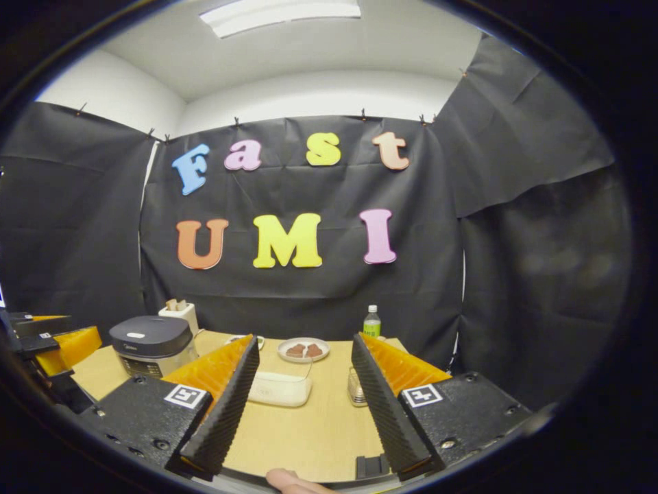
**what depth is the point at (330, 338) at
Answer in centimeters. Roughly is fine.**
It's about 102 cm away.

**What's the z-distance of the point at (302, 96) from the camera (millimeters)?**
It's roughly 1502 mm from the lens.

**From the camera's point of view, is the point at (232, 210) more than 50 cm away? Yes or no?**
Yes.

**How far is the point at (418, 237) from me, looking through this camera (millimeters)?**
1046 mm.

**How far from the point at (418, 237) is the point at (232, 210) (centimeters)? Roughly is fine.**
Roughly 97 cm in a straight line.

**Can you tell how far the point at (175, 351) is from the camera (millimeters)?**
364 mm, roughly.

